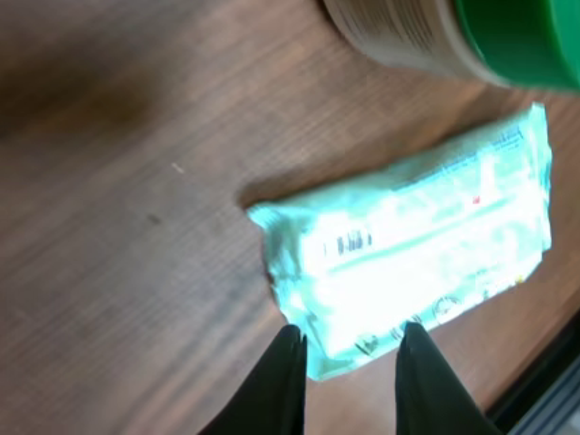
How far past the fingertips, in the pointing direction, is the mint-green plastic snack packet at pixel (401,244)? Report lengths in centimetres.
6.7 cm.

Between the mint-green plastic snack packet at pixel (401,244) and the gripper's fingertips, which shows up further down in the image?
The gripper's fingertips.

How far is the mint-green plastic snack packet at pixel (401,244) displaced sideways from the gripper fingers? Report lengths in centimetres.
Right 2.1 cm.

